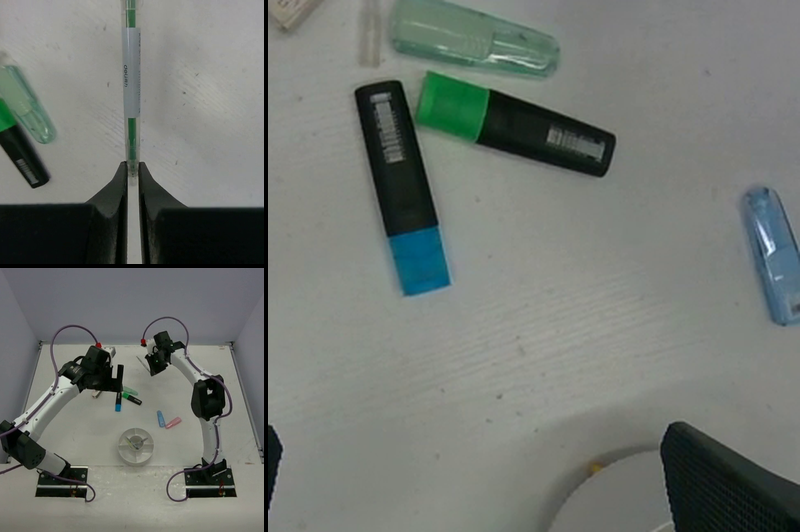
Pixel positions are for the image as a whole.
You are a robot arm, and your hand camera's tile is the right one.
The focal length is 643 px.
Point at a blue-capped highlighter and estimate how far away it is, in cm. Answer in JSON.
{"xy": [401, 189], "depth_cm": 32.0}
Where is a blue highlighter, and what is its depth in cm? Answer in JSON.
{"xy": [776, 255], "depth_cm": 37.4}
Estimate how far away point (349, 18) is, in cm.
30.9
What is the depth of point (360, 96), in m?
0.310
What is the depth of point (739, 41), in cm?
35.1
